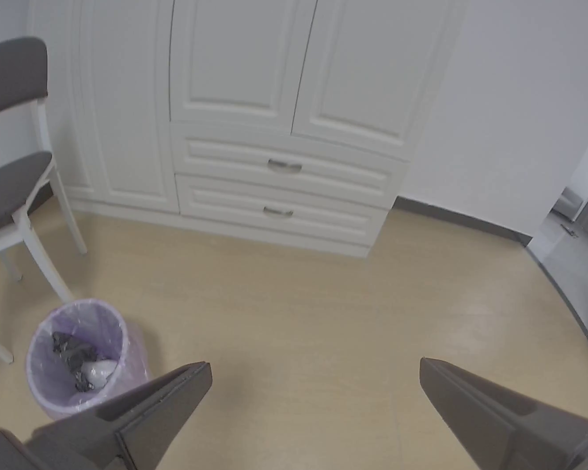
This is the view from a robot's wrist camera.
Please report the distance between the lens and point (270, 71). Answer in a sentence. The photo places point (270, 71) at a depth of 56.8 centimetres.
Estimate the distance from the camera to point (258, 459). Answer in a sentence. In camera coordinates, point (258, 459) has a depth of 37.0 centimetres.
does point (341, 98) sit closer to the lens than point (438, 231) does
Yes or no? yes
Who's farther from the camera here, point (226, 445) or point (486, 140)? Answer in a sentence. Of the two, point (226, 445) and point (486, 140), the farther is point (486, 140).
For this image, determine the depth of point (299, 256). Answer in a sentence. The distance between the lens and point (299, 256) is 92.1 centimetres.
